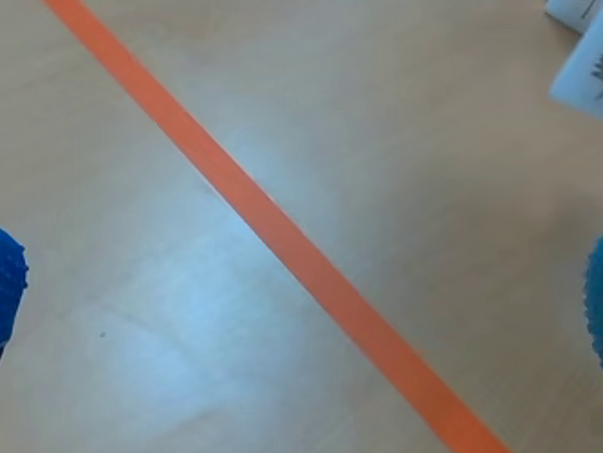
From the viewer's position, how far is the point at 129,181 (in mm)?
360

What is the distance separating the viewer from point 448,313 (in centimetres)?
33.8

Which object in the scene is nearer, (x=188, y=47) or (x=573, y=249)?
(x=573, y=249)

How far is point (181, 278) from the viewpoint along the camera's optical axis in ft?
1.085

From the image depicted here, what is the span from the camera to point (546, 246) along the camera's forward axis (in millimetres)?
368

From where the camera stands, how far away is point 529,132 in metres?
0.413

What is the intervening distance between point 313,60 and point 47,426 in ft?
0.842

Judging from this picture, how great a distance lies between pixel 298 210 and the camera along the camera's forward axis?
0.362 meters

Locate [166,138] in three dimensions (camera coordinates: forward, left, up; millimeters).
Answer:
(379, 73, 48)

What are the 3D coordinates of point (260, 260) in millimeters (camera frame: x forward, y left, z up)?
(342, 20, -17)

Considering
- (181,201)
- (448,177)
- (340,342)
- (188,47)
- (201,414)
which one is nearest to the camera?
(201,414)

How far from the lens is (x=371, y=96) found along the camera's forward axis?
0.415m

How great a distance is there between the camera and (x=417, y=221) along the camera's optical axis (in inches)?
14.47

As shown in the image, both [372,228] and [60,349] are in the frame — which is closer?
[60,349]

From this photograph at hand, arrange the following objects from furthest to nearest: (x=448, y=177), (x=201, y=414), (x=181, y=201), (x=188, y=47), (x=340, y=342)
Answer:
(x=188, y=47) → (x=448, y=177) → (x=181, y=201) → (x=340, y=342) → (x=201, y=414)

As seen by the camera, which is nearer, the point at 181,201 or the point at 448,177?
the point at 181,201

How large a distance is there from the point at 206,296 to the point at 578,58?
19.7 cm

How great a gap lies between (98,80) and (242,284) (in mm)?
155

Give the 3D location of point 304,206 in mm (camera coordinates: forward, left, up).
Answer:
(364, -1, 10)

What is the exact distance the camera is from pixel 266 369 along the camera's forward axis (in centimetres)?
31.0

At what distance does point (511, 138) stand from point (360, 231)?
115 millimetres

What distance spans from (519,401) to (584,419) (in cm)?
2.8

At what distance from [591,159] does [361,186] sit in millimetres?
134
